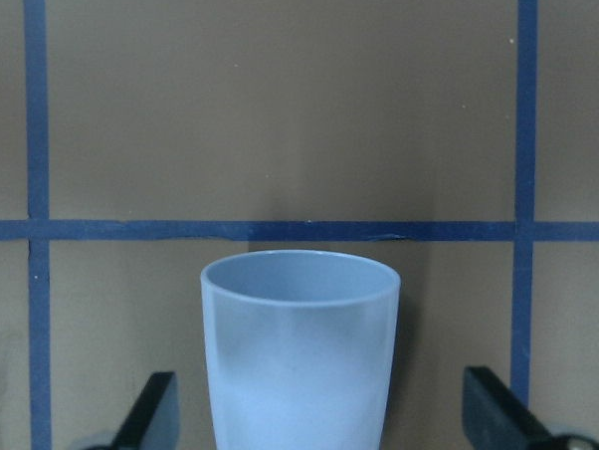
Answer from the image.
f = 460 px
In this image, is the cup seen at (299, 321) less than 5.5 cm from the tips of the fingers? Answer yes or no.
yes
